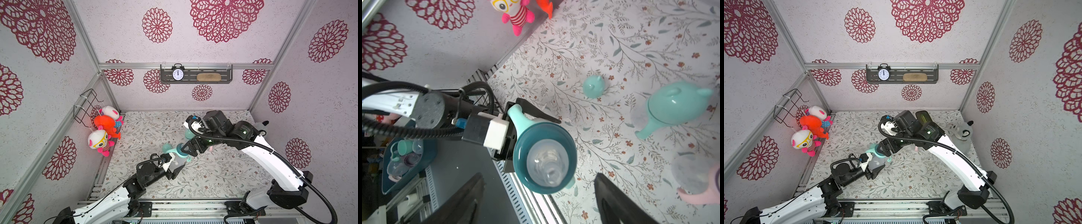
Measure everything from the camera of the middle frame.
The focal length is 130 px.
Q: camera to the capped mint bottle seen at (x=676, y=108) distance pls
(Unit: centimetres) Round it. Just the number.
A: 21
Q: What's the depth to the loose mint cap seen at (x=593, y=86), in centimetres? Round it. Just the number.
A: 38
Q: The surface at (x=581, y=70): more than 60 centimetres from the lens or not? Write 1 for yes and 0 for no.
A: 0
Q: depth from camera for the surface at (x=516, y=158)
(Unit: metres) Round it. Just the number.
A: 0.12
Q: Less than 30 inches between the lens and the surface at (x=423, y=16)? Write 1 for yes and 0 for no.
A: 1
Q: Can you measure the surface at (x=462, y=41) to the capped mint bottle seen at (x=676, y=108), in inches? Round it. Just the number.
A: 28
